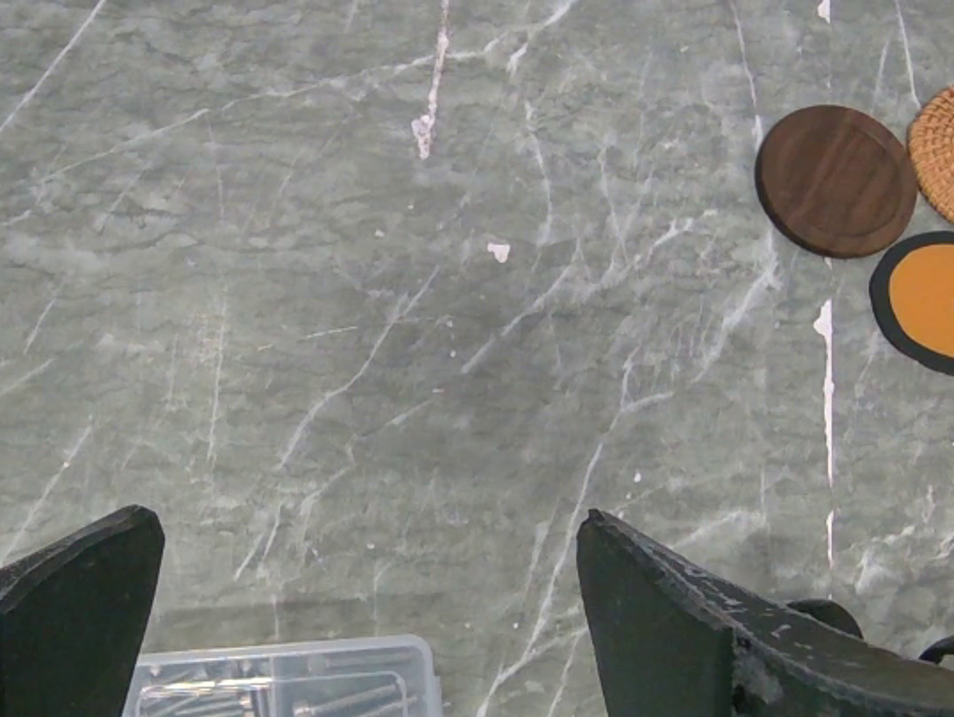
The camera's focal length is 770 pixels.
**How far does the hand need to go straight ahead to be even with the orange coaster near x=953, y=293? (in centimetres)**
23.9

**Which side would I find the brown coaster near x=837, y=187 on relative to my fingers, left or right?**
right

**Question for the scene: gripper goes 70cm ahead in its facing direction — is the brown coaster near x=837, y=187 still beyond it?**
No.

